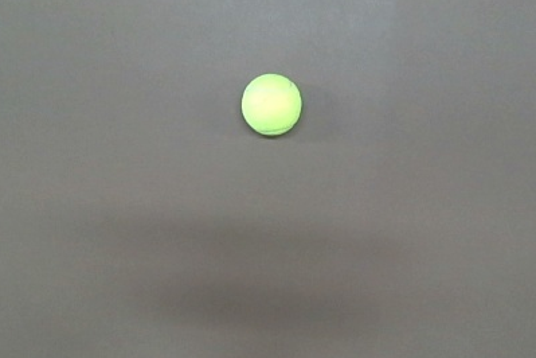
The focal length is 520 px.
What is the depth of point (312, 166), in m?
0.617
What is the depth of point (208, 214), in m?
0.632
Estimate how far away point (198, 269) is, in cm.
64.7
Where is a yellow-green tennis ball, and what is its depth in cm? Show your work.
Position in the image: (272, 104)
Endpoints: (272, 74), (272, 135)
Size in pixels = 135 - 74 = 61 px
Real size ~ 6.5 cm
Depth = focal length * real size / size in pixels = 520 * 6.5 / 61 = 55.4 cm
